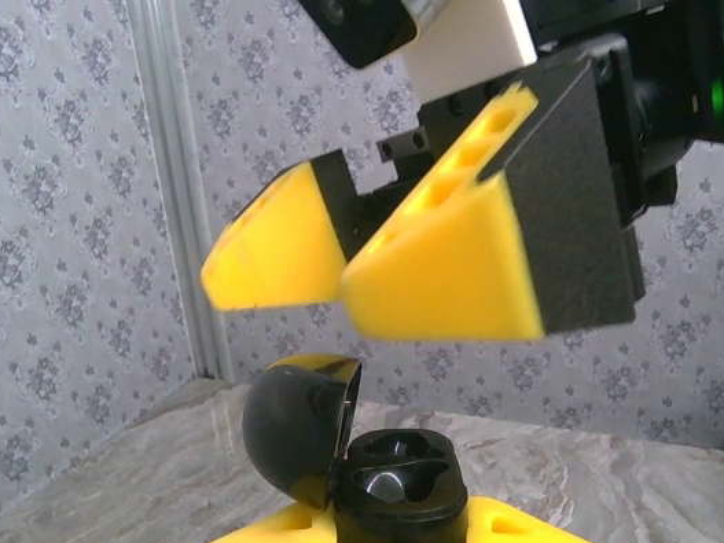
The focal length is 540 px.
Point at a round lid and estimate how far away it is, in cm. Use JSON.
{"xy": [298, 411], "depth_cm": 7.7}
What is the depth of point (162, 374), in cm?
76.6
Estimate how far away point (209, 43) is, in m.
0.673
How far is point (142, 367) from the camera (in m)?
0.727
